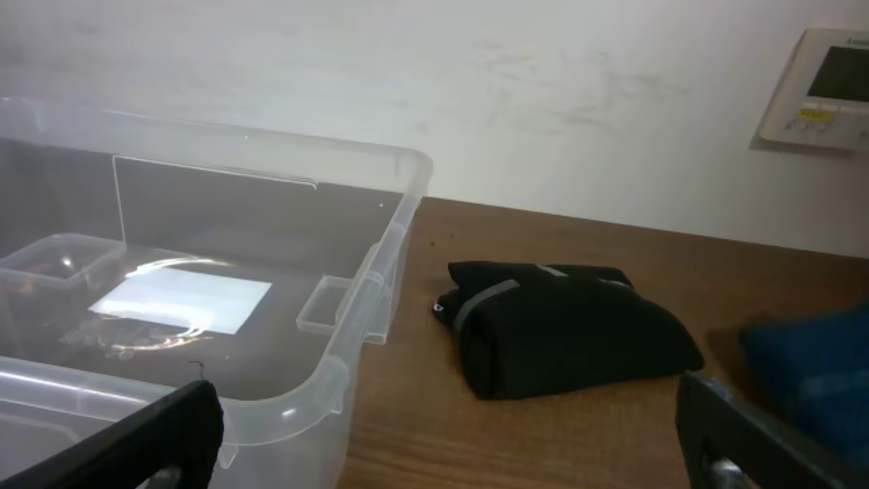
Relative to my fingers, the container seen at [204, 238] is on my left.
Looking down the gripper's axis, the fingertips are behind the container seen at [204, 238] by 31.6 centimetres.
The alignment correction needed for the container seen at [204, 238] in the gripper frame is 22.2 centimetres left and 10.2 centimetres down.
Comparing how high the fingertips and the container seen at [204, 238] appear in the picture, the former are lower.
